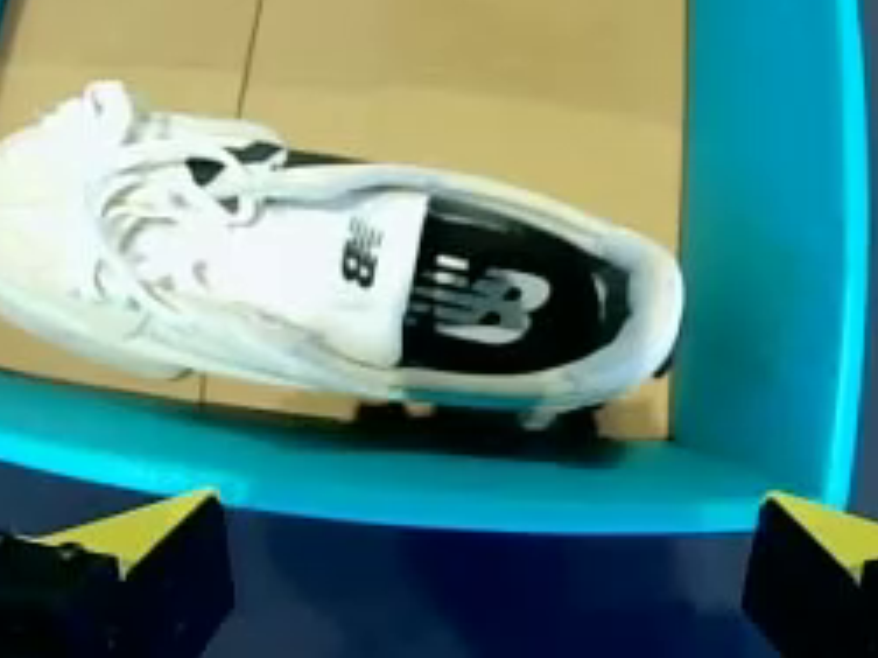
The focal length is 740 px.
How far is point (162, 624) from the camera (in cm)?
7.9
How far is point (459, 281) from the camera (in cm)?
26.9
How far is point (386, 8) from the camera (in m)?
0.335
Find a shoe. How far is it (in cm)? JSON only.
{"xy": [159, 243], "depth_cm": 22.5}
